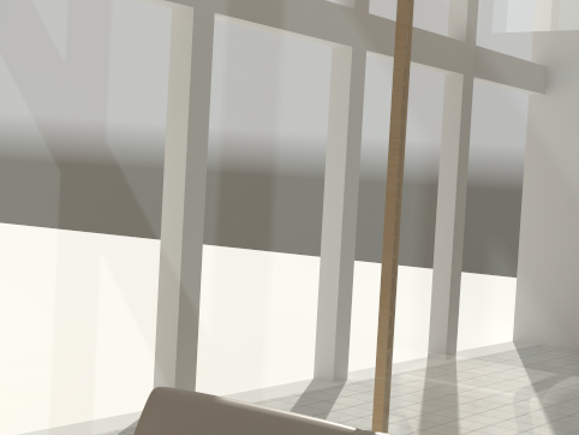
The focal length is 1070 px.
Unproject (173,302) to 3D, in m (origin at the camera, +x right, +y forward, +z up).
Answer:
(-0.52, 4.87, -0.38)

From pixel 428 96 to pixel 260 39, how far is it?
90 centimetres

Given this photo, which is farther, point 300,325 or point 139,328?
point 139,328

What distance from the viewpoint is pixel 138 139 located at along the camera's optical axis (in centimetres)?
502

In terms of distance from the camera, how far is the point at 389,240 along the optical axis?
13.5 ft

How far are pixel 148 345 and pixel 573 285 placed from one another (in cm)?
214

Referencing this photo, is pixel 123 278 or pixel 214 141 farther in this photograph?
pixel 123 278

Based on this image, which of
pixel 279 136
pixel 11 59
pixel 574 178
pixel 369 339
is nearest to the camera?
pixel 574 178

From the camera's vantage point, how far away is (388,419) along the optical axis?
13.5 ft

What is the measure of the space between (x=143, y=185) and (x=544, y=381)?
2164 mm

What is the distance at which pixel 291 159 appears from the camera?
445cm

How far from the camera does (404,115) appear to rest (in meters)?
4.08

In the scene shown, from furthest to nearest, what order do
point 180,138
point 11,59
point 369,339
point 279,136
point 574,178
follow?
point 11,59 → point 180,138 → point 279,136 → point 369,339 → point 574,178

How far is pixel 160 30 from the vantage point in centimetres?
494

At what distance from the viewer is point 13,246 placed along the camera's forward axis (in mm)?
5582

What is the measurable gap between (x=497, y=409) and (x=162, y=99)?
2129 millimetres

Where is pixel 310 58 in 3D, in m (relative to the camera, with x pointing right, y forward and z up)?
(0.09, 4.40, 0.65)

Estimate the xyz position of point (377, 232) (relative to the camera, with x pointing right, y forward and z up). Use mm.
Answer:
(348, 4180, -59)

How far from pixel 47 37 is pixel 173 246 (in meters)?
1.35

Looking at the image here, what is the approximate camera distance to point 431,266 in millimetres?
3991

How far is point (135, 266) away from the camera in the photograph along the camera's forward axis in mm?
5031

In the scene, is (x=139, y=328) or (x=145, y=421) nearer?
(x=145, y=421)

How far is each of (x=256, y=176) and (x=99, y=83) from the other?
1.09 metres
